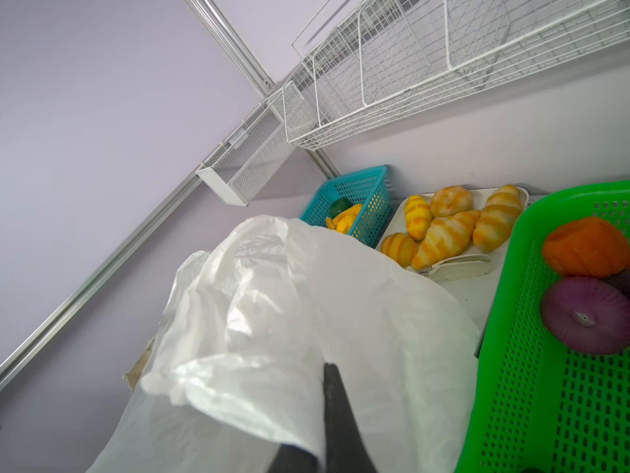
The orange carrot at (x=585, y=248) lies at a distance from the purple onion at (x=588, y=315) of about 7 cm.
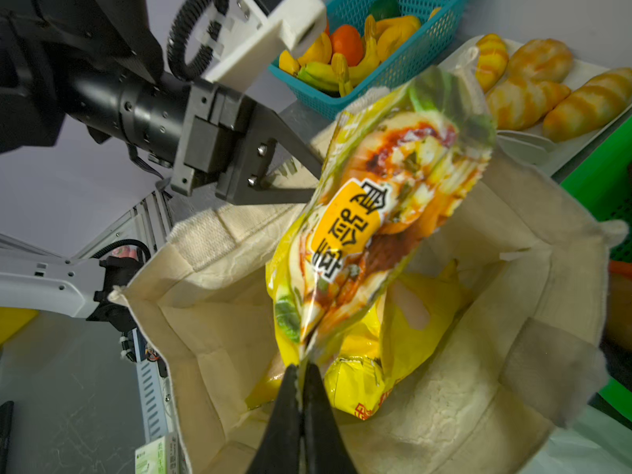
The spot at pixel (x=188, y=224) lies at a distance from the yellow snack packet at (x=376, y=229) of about 16 cm.
